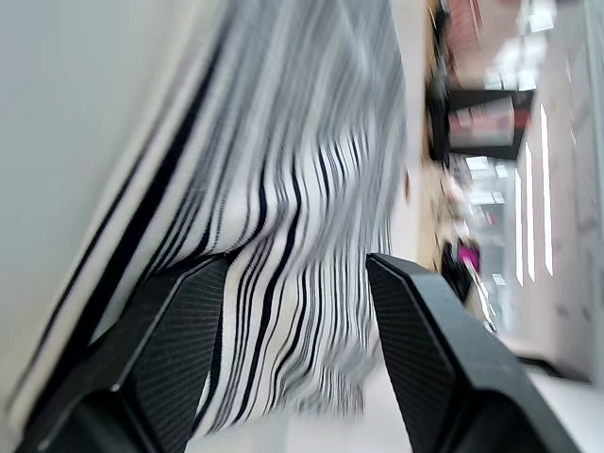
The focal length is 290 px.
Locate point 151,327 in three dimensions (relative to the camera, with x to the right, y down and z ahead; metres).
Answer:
(-0.031, 0.018, 0.061)

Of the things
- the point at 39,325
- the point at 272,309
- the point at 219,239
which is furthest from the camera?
the point at 272,309

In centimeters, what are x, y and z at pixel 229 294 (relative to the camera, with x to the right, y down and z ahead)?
(-2.5, 1.8, 10.1)

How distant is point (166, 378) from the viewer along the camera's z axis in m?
0.065

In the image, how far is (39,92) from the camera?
6.1cm

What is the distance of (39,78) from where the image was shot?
2.40 inches

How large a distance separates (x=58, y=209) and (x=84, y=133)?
19mm

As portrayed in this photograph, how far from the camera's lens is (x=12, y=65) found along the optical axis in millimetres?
57

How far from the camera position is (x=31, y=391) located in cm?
6.3

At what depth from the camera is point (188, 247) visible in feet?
0.263

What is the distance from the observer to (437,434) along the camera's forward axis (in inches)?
2.44

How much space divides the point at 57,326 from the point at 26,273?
14 mm

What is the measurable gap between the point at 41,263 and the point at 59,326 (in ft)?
0.049

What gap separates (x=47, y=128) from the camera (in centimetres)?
6.3

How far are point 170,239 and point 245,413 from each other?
0.303 feet

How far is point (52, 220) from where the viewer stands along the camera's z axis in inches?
2.65

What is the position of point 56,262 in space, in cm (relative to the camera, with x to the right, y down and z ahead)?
(-5.7, 0.4, 6.7)

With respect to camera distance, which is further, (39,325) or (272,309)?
(272,309)

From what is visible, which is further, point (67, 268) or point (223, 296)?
point (223, 296)

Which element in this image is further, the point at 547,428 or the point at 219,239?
the point at 219,239

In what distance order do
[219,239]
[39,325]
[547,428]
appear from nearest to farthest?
[547,428] → [39,325] → [219,239]

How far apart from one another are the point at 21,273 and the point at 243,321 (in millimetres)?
67

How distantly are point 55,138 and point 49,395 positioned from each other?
59 mm
